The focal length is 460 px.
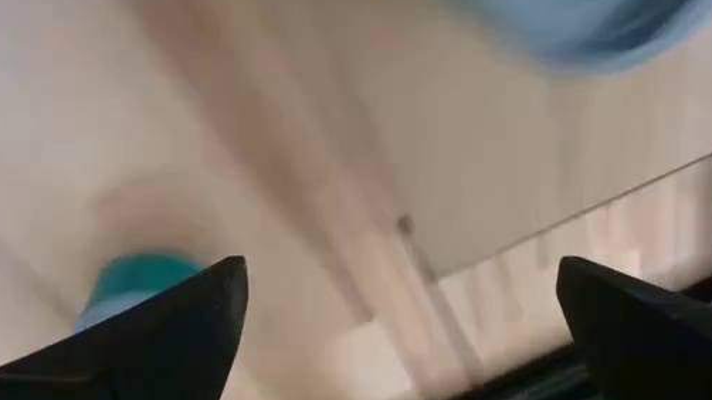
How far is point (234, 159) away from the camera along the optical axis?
21.3 cm

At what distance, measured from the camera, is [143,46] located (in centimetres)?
18.2

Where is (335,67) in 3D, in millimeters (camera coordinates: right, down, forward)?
(-9, -58, 200)

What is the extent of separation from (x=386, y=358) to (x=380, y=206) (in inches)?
4.64

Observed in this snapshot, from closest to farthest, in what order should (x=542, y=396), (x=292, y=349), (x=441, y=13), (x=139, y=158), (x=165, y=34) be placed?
(x=441, y=13), (x=165, y=34), (x=139, y=158), (x=292, y=349), (x=542, y=396)

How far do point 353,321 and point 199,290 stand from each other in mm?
204

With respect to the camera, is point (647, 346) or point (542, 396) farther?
point (542, 396)

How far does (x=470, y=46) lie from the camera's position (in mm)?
167

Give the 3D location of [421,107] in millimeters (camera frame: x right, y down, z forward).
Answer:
(25, -36, 175)

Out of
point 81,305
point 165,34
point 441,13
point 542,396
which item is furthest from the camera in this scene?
point 542,396

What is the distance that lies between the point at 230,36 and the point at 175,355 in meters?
0.146

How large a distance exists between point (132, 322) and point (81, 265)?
0.591ft

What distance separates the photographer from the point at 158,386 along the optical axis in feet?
0.227

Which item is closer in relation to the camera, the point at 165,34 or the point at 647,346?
the point at 647,346

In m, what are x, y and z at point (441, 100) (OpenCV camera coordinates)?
(0.033, -0.039, 0.175)

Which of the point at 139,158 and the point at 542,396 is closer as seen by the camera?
the point at 139,158

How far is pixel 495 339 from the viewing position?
0.316m

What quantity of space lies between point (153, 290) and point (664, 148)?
248 mm

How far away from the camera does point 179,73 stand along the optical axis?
189 mm

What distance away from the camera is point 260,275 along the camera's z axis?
0.248 meters

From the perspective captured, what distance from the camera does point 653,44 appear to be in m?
0.181

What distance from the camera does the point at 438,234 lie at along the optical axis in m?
0.206

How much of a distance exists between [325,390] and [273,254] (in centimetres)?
11.8
